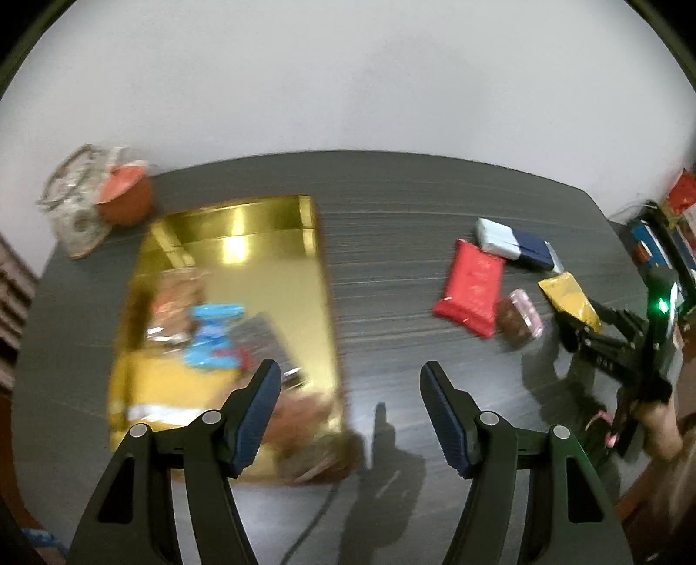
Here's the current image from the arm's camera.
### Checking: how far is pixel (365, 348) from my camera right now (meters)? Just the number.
0.215

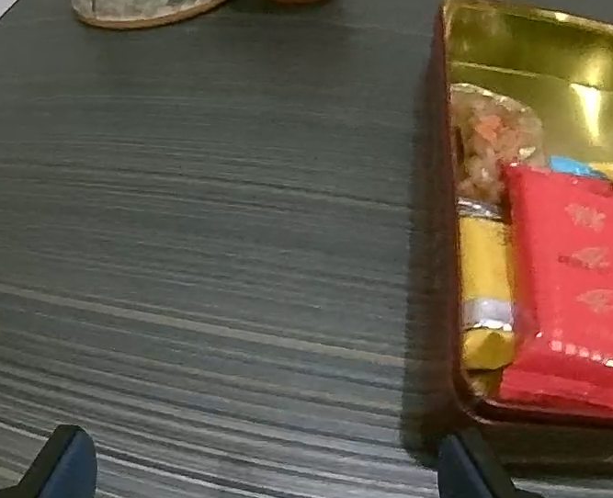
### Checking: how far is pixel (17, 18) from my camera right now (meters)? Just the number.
0.381

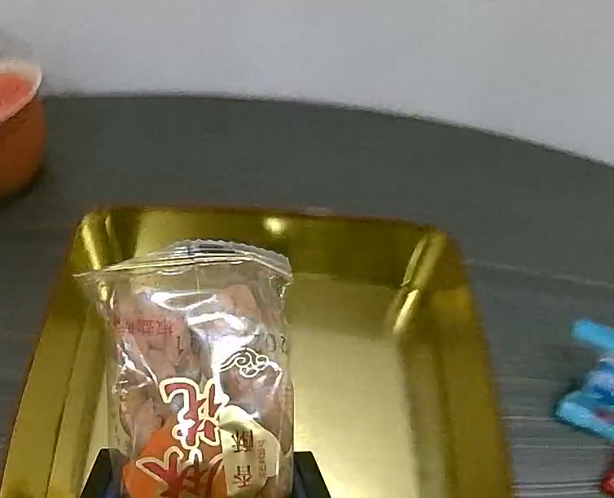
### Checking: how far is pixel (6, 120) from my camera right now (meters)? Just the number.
0.237

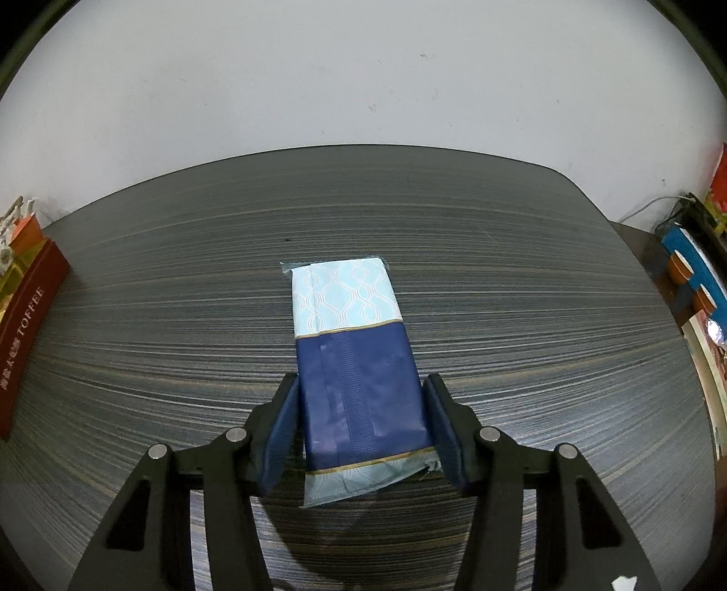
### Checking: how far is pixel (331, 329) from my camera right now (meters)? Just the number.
0.117

